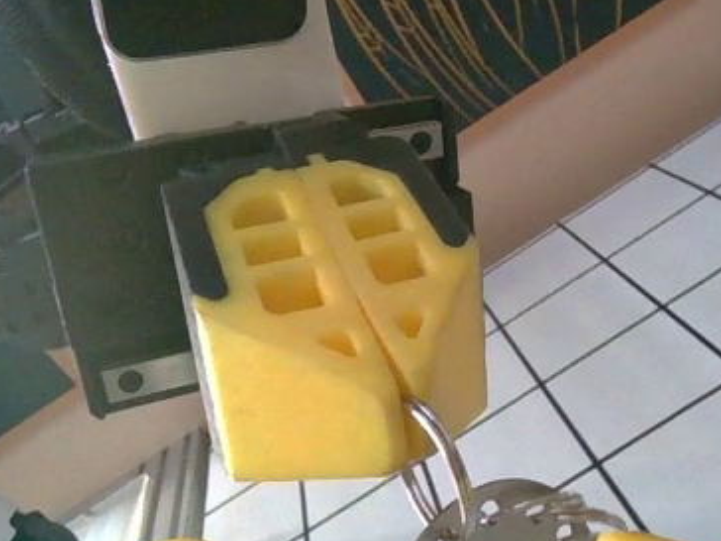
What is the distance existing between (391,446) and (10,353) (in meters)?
0.742

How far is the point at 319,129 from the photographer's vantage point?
17.0 centimetres

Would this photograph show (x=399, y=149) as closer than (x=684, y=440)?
Yes

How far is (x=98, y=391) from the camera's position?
18.7 cm

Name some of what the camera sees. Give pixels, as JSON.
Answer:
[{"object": "keyring", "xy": [442, 442]}]

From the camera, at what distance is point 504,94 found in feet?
2.439

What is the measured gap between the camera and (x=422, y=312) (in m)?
0.127

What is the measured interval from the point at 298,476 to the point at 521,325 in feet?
1.697

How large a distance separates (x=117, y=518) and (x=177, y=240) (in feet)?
2.269

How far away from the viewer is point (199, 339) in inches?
5.15

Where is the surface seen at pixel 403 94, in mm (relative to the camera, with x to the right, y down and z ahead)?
(40, -164, 733)

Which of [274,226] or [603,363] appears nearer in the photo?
[274,226]

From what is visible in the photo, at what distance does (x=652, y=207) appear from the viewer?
2.155ft

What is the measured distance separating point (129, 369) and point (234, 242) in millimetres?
65

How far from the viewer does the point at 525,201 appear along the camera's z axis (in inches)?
30.62

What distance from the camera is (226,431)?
131 mm

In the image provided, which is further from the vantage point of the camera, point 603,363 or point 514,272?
point 514,272

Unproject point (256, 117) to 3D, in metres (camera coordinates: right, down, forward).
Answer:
(-0.024, -0.035, 0.182)
